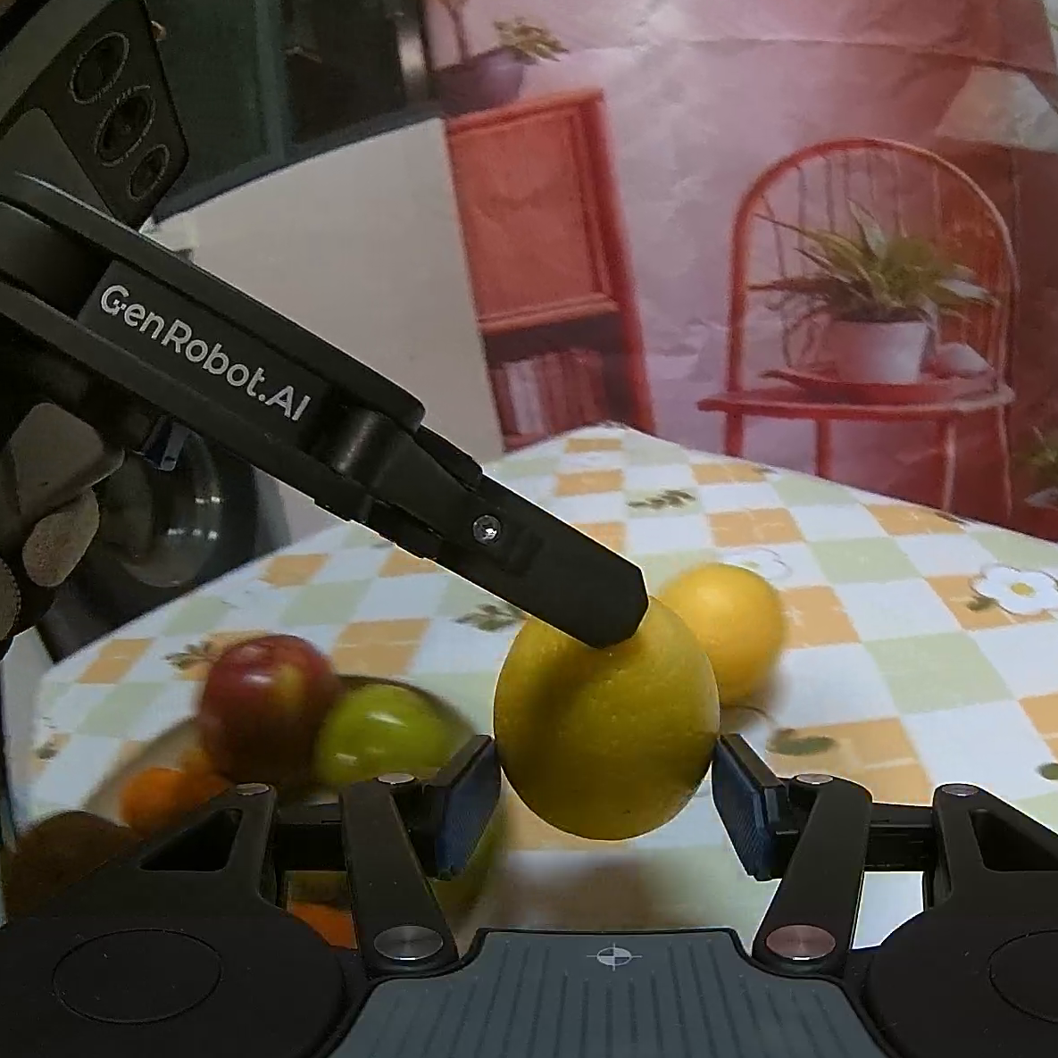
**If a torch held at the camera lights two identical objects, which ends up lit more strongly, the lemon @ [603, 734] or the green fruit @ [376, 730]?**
the lemon

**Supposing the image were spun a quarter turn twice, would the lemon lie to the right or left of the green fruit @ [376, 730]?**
left

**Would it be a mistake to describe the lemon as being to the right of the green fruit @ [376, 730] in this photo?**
no

